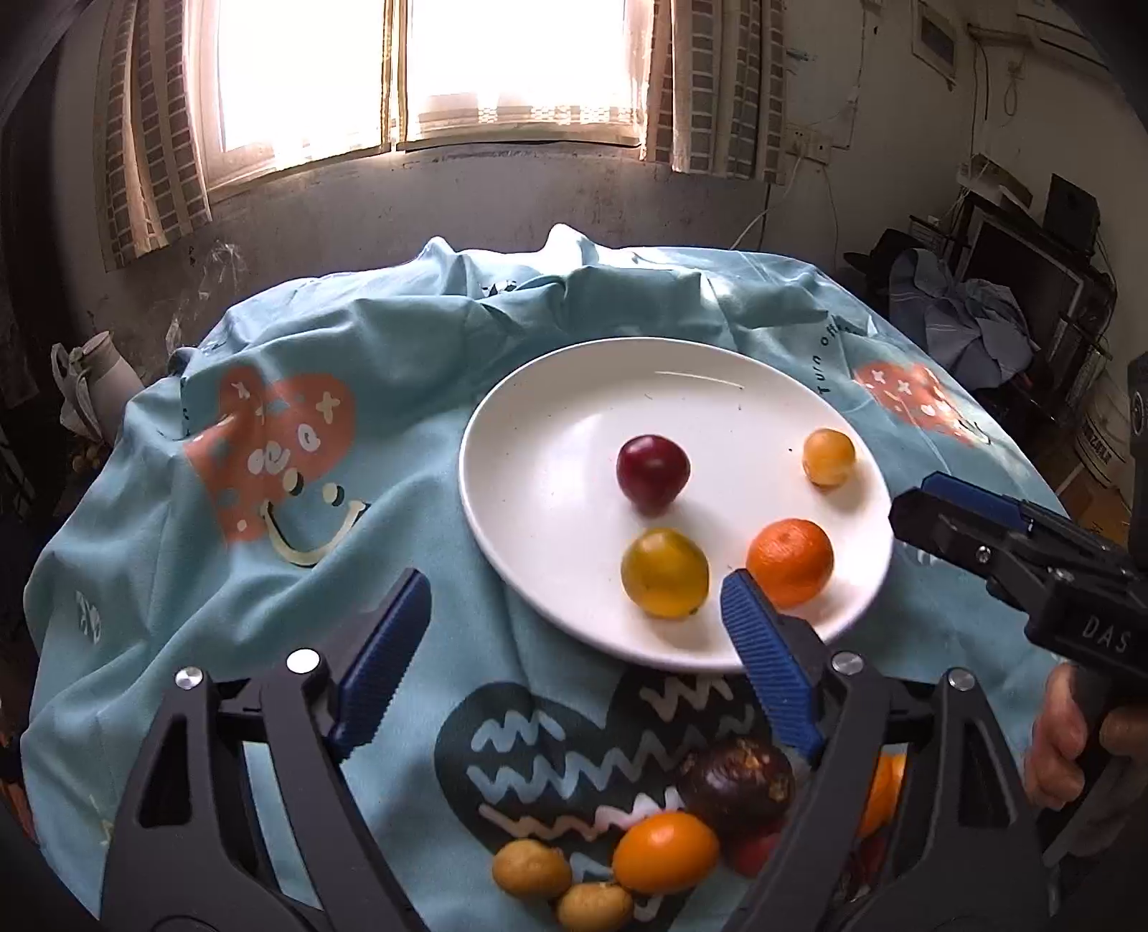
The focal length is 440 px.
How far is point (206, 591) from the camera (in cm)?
17.1
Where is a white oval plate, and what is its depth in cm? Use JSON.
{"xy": [552, 519], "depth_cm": 23.7}
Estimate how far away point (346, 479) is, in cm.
25.3
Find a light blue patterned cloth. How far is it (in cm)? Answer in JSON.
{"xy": [332, 396], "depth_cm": 26.6}
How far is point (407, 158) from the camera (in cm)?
74.7
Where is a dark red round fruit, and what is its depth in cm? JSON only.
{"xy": [651, 464], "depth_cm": 22.3}
